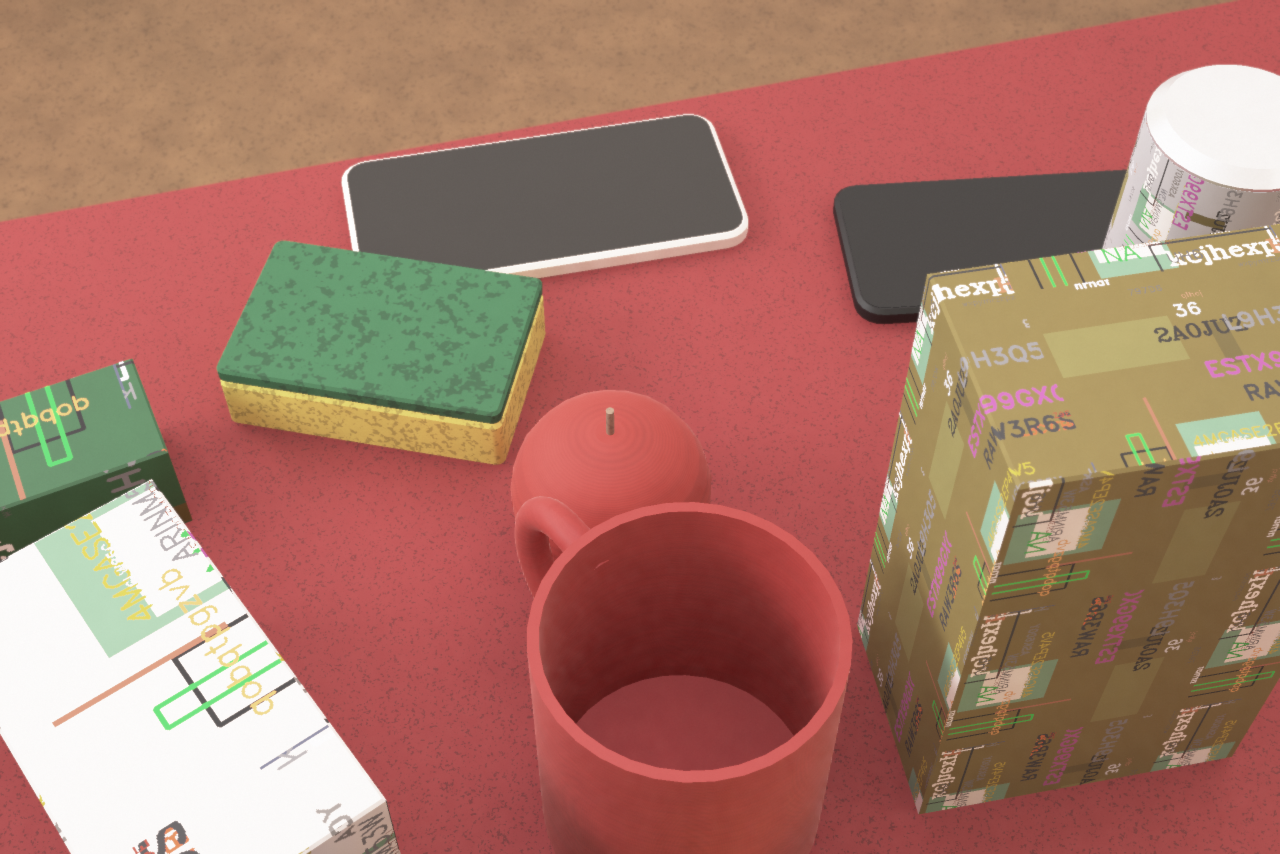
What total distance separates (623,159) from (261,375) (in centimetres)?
17.7

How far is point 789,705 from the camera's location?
48.5 cm

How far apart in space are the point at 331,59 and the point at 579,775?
1891 millimetres

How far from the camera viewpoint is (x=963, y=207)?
0.63m

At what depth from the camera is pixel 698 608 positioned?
47.5cm

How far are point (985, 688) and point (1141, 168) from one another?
0.538 ft

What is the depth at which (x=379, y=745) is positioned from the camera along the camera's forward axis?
49.5 cm

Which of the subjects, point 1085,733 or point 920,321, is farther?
point 1085,733

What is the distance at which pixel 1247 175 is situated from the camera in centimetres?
45.8

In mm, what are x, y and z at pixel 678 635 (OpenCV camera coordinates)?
(11, 62, 487)

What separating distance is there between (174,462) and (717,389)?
0.619 ft

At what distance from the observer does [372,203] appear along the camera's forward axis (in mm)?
628

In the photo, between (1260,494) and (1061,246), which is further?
(1061,246)

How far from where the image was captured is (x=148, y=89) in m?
2.13

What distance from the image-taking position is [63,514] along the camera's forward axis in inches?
20.30

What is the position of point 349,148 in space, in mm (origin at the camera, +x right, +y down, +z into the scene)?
(-363, -348, 2062)

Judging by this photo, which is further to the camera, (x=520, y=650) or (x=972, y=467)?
(x=520, y=650)
